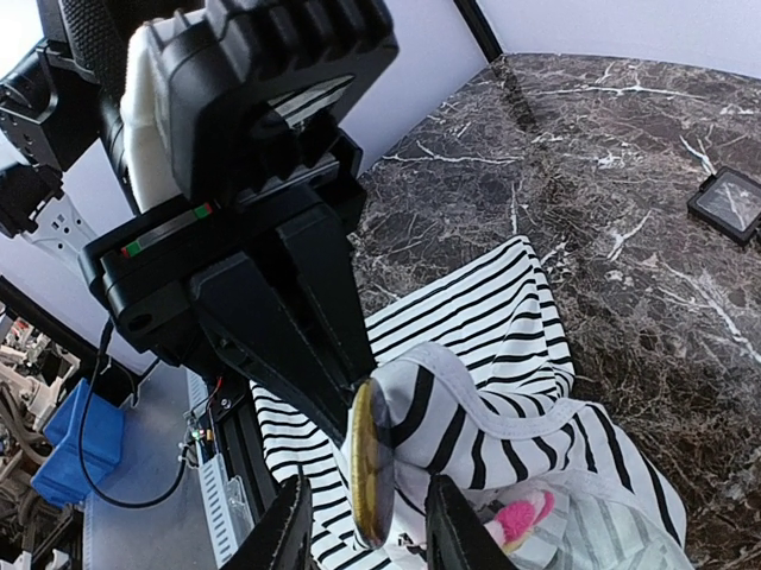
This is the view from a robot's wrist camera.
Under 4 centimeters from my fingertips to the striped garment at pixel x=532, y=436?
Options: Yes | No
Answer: No
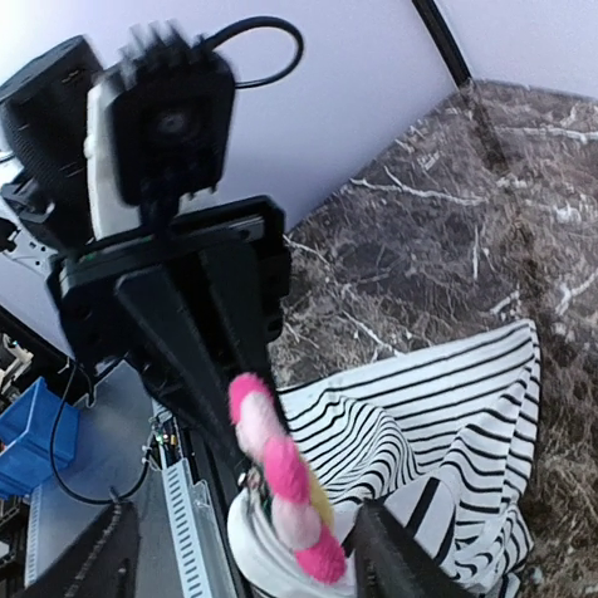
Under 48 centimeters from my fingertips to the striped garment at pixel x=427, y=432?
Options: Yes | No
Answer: Yes
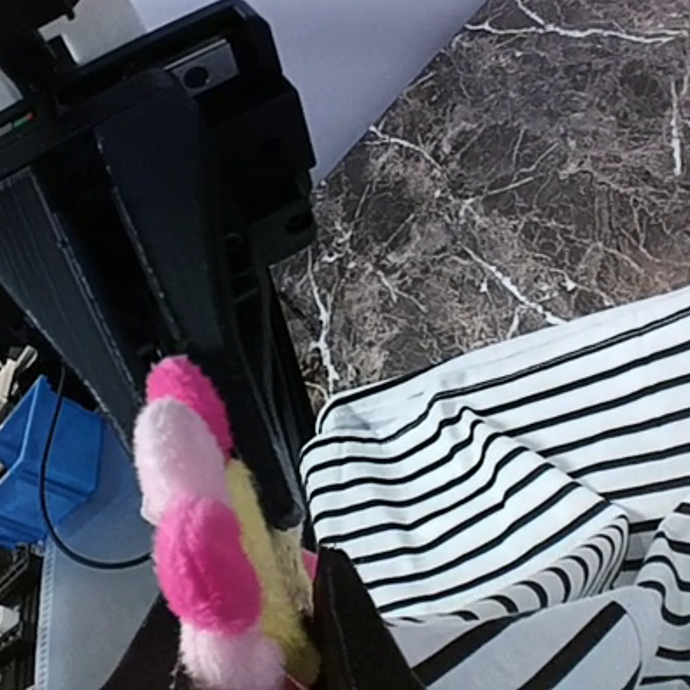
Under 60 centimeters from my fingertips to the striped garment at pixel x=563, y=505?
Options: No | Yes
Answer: Yes
